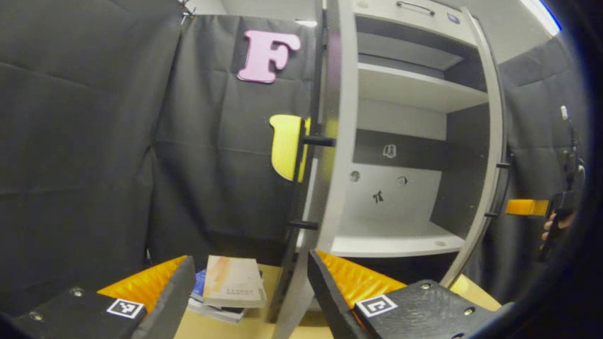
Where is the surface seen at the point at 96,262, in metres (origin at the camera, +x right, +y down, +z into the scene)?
(-0.720, 0.452, 0.526)

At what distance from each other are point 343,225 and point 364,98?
1.548 ft

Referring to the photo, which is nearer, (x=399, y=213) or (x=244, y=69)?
(x=399, y=213)

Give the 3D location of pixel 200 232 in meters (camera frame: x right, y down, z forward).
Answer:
(-0.436, 0.336, 0.917)

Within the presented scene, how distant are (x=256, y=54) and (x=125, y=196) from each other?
97.7 cm

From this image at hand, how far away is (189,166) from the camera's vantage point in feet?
2.953

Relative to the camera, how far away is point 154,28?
2.299 feet

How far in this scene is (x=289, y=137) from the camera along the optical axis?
0.970 meters

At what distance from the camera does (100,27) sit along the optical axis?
40.3 centimetres

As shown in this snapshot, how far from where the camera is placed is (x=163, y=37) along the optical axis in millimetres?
782

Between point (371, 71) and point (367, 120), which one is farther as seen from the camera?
point (367, 120)

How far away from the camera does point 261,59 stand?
3.244ft

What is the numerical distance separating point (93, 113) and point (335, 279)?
2.804 ft

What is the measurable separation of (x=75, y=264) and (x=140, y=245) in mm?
377

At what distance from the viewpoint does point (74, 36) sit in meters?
0.308

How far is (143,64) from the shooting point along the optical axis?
0.703 m

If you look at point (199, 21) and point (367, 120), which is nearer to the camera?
point (367, 120)
